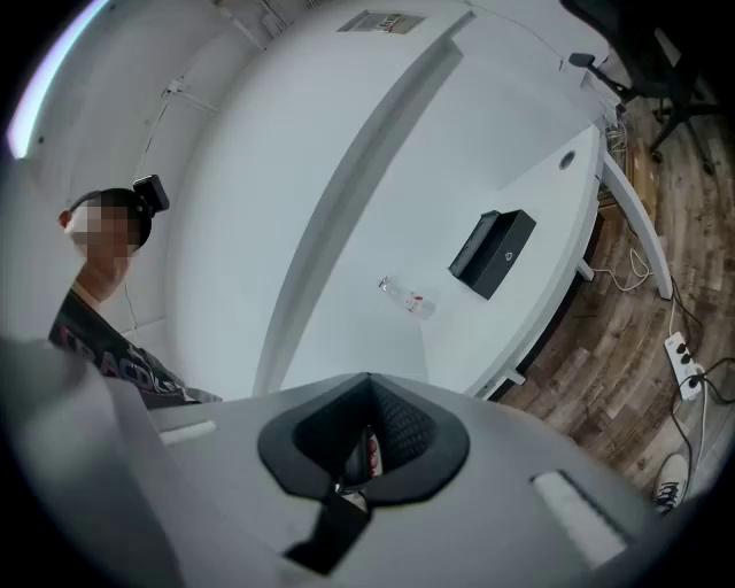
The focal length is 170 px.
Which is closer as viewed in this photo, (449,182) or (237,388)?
(449,182)

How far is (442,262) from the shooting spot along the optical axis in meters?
0.793

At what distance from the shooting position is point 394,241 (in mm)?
824

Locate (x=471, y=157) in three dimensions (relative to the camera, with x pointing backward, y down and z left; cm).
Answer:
(-66.2, -66.3, -50.8)

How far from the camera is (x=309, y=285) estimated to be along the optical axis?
964 mm

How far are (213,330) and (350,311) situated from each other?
1.097 m

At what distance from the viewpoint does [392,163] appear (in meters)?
0.754

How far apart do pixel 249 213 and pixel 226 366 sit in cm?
115.9

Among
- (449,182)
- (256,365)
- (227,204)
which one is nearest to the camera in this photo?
(449,182)

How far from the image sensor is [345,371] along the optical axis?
3.346 ft

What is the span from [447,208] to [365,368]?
3.187ft

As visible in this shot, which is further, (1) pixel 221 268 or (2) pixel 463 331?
(1) pixel 221 268

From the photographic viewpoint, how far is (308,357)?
1062 mm

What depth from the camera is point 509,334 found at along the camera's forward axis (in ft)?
0.874

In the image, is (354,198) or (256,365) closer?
(354,198)

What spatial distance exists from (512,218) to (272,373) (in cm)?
162.1

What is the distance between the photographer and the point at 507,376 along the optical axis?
30.04 inches

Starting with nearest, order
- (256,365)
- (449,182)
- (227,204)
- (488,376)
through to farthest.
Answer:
(488,376) → (449,182) → (227,204) → (256,365)

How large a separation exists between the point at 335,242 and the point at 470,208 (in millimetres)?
696

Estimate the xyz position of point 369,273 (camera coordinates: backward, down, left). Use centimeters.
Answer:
(-87.9, -8.8, 0.0)

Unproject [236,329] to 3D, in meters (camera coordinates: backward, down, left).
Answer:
(-0.960, 0.249, 0.873)

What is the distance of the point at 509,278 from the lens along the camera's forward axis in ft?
1.143

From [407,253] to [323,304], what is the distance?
0.538 m
